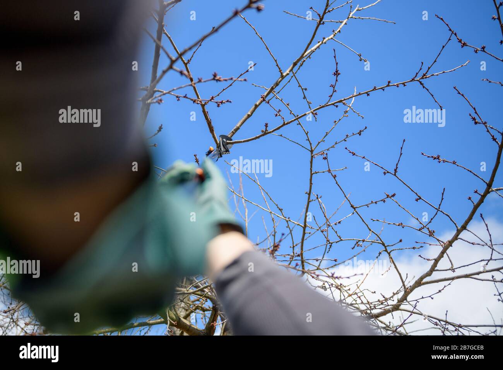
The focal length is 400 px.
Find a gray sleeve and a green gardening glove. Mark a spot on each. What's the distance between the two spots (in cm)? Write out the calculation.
Gray sleeve: pixel (278, 302), depth ~ 41.1 cm
Green gardening glove: pixel (204, 191), depth ~ 57.2 cm
Gap across the image ~ 14.5 cm
Depth gap = 57.2 - 41.1 = 16.1 cm
Total distance = sqrt(gap across the image**2 + depth gap**2) = sqrt(14.5**2 + 16.1**2) = 21.7 cm
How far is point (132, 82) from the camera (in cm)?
54.8
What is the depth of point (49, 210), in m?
0.55
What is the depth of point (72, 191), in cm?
54.3
